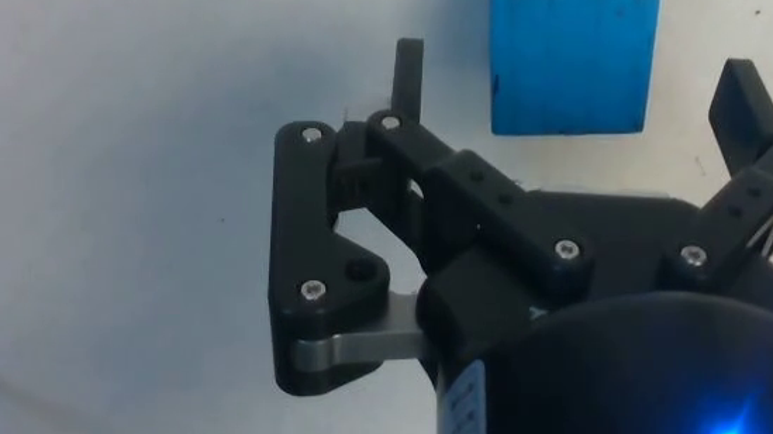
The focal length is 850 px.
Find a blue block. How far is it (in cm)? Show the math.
Location: (572, 34)
Edges: (489, 34), (654, 34)
Size in pixels = 654 - 489 = 165 px
True size: about 4.9 cm
Distance = focal length * true size / size in pixels = 850 * 4.9 / 165 = 25.2 cm
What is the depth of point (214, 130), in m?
0.335
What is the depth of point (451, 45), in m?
0.313
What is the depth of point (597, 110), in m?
0.272
